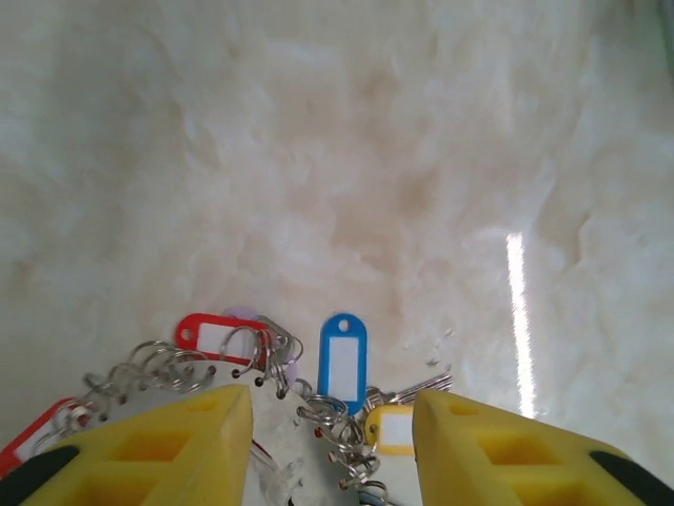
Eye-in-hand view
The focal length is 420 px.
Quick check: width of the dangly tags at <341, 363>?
0.9 in.
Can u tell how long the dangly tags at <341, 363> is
1.7 in.
